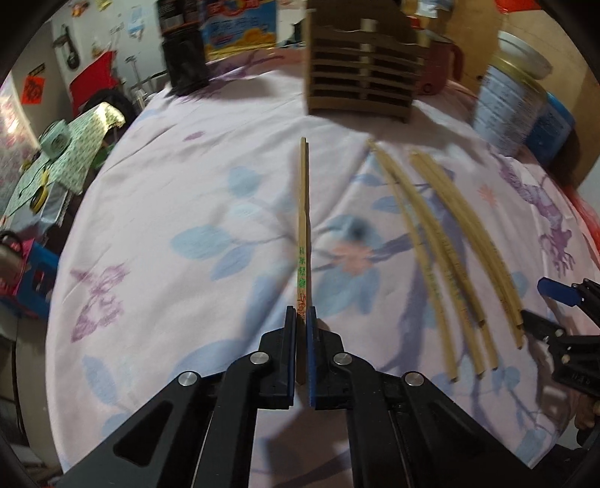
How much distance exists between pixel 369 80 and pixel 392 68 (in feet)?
0.116

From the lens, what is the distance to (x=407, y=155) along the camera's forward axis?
0.708 feet

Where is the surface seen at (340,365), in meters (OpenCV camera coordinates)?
(0.014, 0.040, 0.076)

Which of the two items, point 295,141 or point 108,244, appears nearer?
point 108,244

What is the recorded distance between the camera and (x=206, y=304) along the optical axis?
13.1cm

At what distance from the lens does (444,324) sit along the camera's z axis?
0.129 metres

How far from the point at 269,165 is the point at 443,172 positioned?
18.6 centimetres

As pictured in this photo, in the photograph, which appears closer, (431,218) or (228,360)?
(228,360)

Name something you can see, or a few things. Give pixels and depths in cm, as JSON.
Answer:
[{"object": "wooden holder", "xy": [362, 64], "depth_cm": 18.8}]

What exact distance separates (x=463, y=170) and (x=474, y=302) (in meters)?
0.171

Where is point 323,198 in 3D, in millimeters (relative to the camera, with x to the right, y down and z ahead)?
(17, -45, 177)

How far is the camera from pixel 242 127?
0.753ft

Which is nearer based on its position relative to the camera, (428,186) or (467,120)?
(428,186)

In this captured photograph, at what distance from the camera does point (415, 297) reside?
13.9 cm

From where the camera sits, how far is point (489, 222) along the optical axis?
0.178m

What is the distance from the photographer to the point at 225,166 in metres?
0.193

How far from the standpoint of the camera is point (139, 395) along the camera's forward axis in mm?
97

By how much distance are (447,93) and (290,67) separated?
340 millimetres
